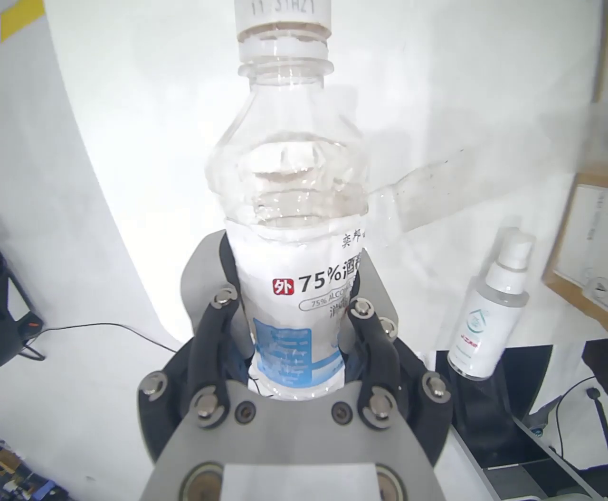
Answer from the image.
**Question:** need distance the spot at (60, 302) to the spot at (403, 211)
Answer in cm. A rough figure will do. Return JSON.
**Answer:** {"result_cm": 173}

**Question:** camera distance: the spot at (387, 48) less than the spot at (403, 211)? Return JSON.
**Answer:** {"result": true}

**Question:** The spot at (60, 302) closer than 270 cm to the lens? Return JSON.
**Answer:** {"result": true}

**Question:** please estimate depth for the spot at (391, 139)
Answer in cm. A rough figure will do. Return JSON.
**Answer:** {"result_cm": 16}

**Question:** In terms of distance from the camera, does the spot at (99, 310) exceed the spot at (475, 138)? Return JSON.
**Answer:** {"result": true}

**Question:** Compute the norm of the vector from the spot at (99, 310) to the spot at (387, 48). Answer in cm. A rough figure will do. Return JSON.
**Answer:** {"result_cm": 156}

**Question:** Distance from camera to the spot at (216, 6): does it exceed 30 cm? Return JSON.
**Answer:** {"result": false}

